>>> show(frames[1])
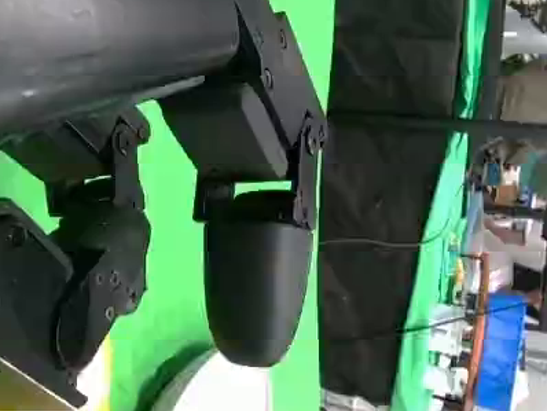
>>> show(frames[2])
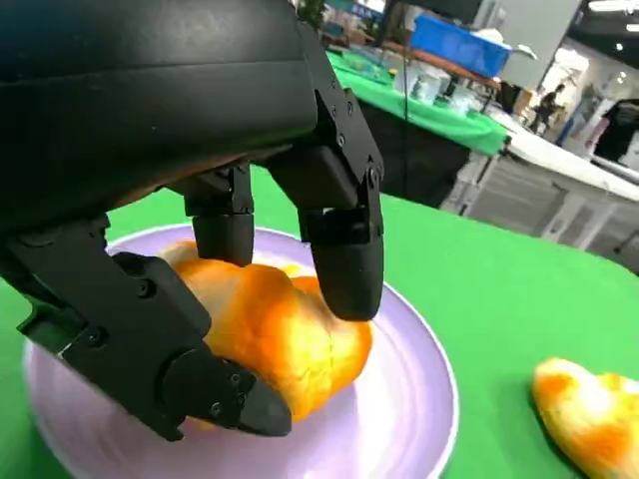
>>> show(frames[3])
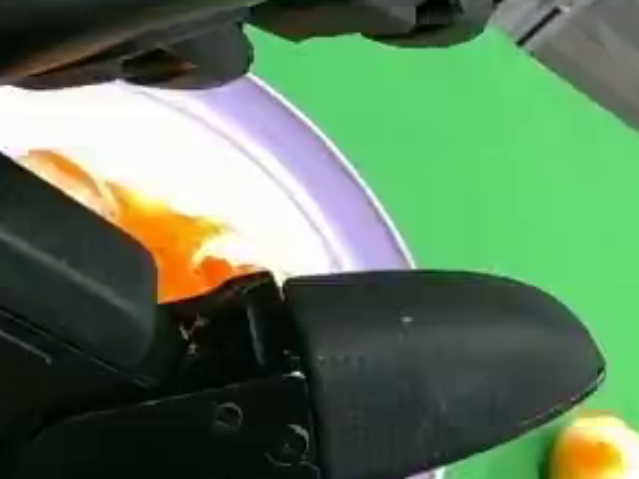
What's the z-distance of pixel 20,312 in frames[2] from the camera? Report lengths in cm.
That's 18.6 cm.
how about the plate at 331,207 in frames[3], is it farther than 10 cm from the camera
Yes
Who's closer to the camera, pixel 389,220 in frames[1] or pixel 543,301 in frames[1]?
Pixel 389,220 in frames[1], by the look of it.
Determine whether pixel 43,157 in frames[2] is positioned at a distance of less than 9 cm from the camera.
Yes
